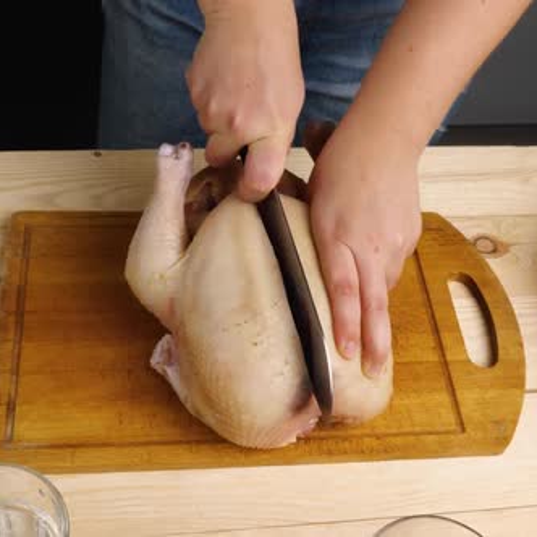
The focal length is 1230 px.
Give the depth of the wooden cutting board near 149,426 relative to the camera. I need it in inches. 35.0in
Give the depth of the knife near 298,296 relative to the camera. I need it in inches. 33.7in
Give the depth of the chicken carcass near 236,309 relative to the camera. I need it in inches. 33.6in
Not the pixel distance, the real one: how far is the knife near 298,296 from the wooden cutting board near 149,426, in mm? 146mm
